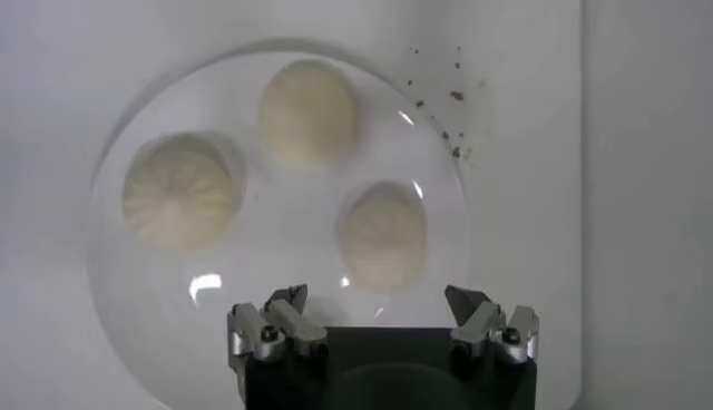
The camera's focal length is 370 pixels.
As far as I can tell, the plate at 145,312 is 294 mm from the camera.
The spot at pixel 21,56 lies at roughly 274 mm from the camera.
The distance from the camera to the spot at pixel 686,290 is 298 mm.
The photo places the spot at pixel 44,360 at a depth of 283 mm.
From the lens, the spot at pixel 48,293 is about 282 mm away.
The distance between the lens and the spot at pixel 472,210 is 362 mm.
